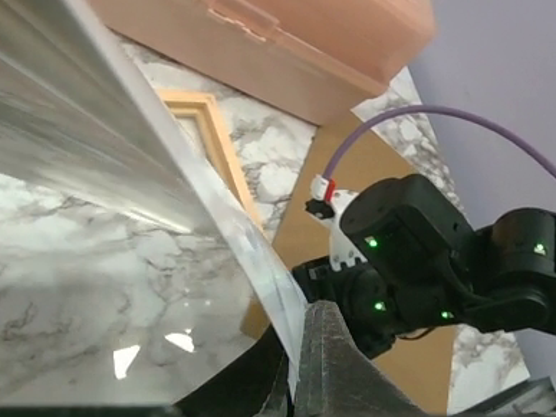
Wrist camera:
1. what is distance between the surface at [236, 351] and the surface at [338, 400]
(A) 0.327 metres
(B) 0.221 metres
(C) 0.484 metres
C
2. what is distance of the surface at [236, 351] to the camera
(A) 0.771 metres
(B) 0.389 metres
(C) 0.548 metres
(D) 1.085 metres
C
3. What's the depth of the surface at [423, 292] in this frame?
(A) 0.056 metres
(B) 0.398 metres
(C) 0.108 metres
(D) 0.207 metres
B
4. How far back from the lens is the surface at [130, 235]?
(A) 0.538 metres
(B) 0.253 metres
A
